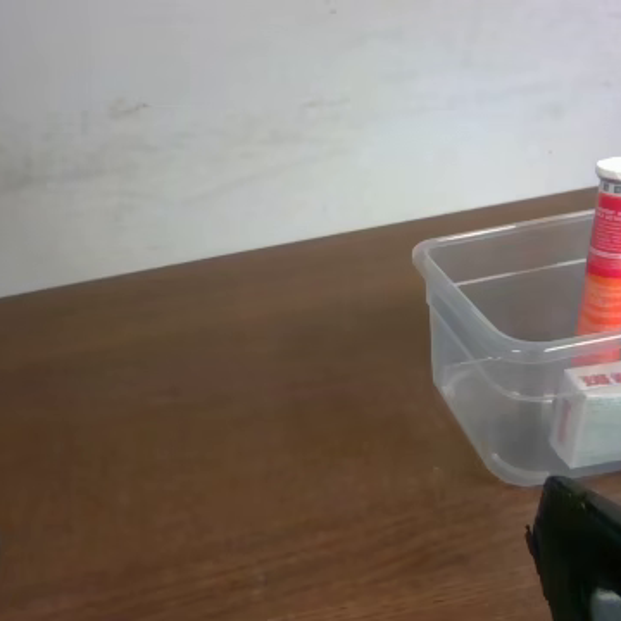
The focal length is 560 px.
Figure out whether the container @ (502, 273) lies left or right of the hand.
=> Measured against the claw, the container @ (502, 273) lies right.
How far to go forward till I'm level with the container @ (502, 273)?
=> The along-axis distance from the fingertips to the container @ (502, 273) works out to 26.9 cm.
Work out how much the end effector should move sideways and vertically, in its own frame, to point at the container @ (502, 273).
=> The alignment correction needed for the container @ (502, 273) in the gripper's frame is 15.3 cm to the right and 6.6 cm down.
